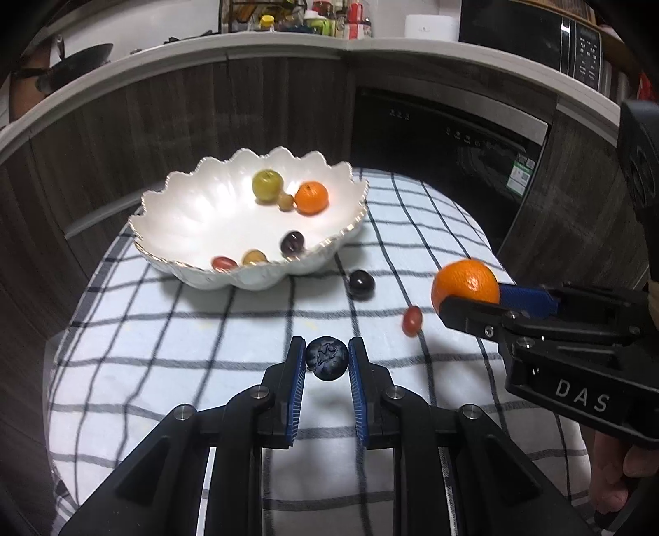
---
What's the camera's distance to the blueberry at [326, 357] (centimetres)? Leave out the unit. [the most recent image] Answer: 11.0
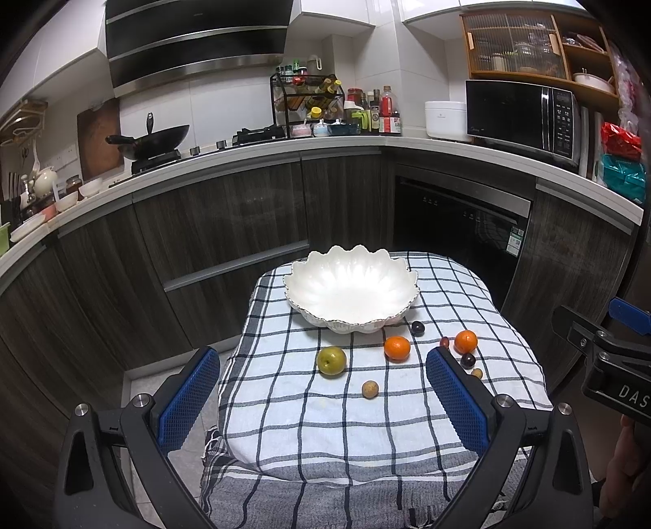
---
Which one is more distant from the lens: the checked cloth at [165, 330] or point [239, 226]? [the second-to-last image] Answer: point [239, 226]
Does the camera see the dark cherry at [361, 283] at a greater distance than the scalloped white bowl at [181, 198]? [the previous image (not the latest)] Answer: no
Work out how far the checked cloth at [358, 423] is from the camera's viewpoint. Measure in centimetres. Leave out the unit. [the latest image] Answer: 30.6
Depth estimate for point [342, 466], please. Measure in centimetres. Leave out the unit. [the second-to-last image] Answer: 13.7
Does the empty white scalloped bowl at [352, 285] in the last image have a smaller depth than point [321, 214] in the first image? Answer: no
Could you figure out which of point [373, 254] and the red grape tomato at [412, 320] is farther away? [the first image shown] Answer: point [373, 254]
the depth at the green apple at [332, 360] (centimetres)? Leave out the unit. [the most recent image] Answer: 37.4
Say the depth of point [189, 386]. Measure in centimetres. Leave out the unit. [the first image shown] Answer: 17.0
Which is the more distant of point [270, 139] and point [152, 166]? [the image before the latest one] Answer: point [270, 139]
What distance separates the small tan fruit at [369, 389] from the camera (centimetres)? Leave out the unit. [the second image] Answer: 34.0
